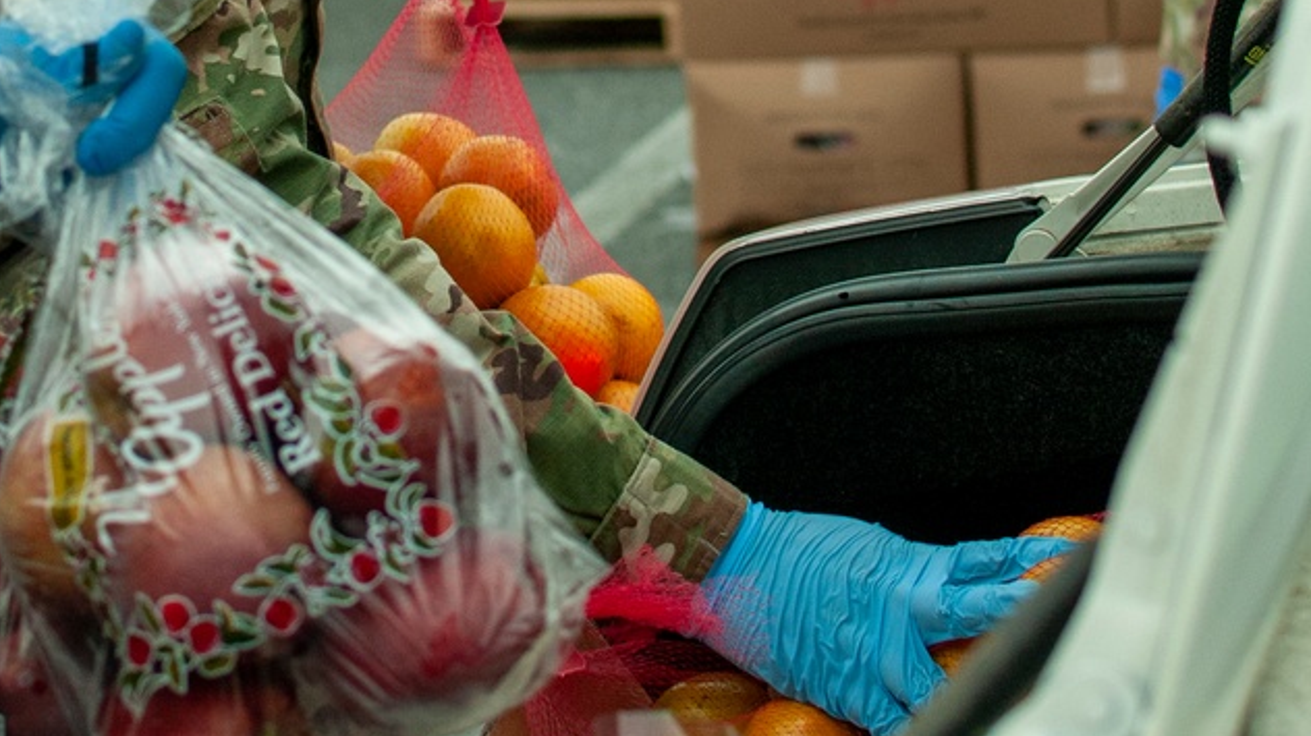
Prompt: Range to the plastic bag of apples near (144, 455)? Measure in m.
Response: 1.51 metres

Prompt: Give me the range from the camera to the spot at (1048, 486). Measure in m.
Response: 1.89 metres

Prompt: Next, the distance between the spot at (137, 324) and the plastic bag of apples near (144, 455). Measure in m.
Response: 0.05 metres

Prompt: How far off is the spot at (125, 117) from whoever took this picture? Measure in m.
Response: 1.55 metres

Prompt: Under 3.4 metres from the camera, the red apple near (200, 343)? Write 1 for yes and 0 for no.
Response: 1

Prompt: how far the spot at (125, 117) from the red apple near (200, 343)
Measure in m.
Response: 0.09 metres

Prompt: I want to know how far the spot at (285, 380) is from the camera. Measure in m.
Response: 1.53 metres

